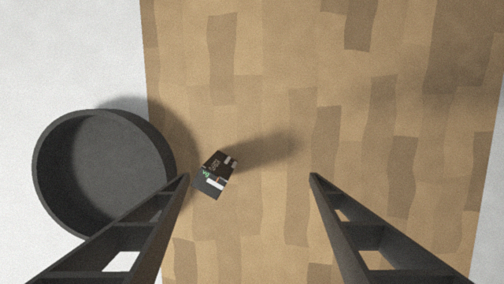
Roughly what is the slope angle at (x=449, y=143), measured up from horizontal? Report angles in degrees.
0

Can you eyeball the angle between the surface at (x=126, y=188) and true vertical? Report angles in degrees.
90

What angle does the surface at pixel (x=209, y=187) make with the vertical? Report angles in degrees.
90

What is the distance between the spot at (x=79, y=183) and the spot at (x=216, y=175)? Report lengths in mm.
148

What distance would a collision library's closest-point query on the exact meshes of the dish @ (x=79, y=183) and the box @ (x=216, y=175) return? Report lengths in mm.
28

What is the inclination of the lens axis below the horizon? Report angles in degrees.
79

